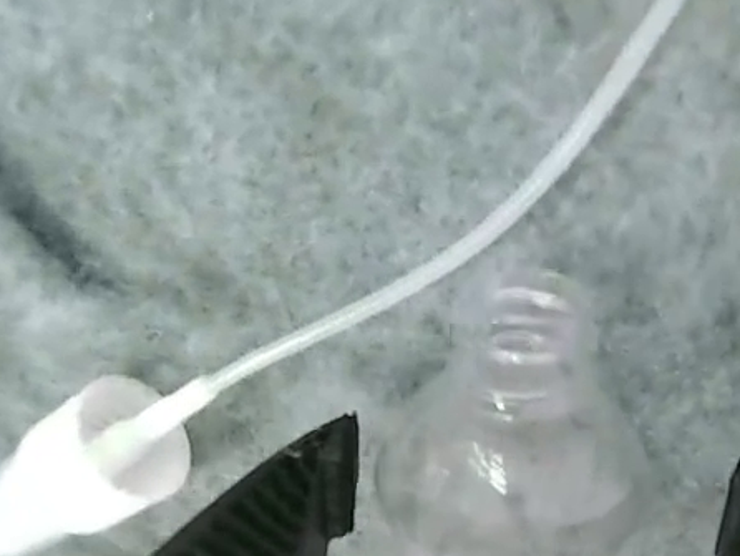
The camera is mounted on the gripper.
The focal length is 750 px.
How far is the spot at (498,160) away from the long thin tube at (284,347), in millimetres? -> Approx. 50 millimetres.
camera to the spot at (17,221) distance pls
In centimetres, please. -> Approx. 13.2 centimetres.
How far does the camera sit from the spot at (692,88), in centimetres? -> Approx. 11.3 centimetres.
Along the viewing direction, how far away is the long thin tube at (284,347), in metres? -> Approx. 0.134 metres.
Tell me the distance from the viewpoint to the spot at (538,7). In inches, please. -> Approx. 4.4 inches.
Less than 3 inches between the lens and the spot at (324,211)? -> No.
